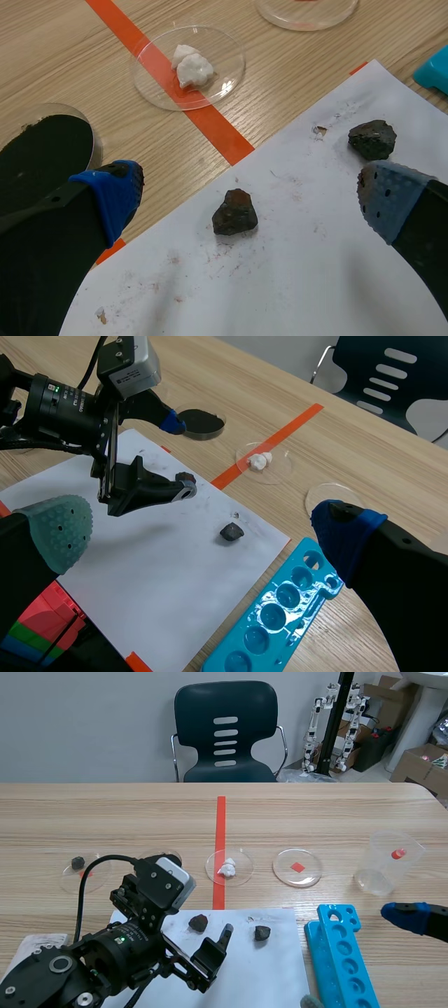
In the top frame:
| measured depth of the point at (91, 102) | 8.4 in |
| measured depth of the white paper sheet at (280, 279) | 5.9 in |
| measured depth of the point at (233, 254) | 6.2 in |
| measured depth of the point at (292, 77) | 8.2 in |
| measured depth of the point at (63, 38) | 9.8 in |
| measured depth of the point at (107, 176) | 3.4 in |
